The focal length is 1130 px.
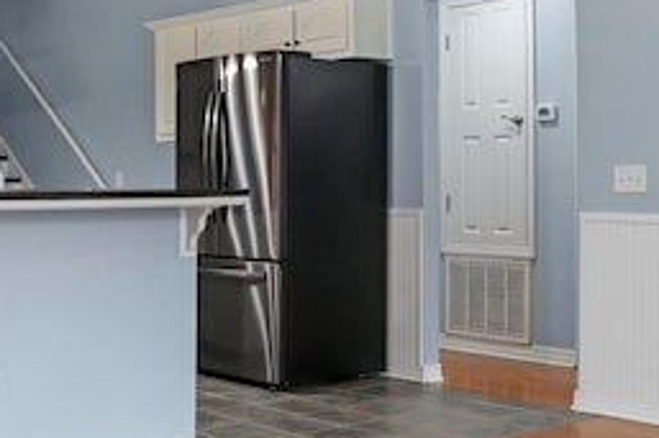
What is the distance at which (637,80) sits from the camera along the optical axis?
5.50 m

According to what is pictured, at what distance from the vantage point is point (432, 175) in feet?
21.1

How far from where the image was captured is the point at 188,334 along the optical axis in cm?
468

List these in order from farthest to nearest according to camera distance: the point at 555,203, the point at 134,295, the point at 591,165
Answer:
1. the point at 555,203
2. the point at 591,165
3. the point at 134,295

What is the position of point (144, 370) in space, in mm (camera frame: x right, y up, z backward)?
(-741, -608, -4532)

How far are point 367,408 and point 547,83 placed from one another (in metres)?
2.61

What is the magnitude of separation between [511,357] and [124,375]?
11.4 ft

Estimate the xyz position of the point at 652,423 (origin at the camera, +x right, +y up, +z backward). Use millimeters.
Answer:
(1430, -916, -5469)

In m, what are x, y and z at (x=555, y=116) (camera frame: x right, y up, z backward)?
(1.34, 0.63, -7.12)

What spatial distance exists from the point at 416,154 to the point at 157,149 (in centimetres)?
219

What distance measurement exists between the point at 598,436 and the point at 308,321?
1.59m

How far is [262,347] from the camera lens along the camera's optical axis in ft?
19.8

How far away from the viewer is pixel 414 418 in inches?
212

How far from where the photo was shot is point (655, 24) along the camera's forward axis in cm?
541

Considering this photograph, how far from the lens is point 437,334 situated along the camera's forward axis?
21.3 ft

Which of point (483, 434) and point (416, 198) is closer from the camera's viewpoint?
point (483, 434)

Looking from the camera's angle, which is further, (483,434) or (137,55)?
(137,55)

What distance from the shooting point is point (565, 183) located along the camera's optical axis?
23.2ft

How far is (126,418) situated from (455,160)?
375 cm

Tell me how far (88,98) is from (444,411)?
4285mm

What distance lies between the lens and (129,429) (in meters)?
4.48

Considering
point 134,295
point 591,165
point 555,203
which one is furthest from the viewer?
point 555,203

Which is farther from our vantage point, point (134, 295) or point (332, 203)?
point (332, 203)
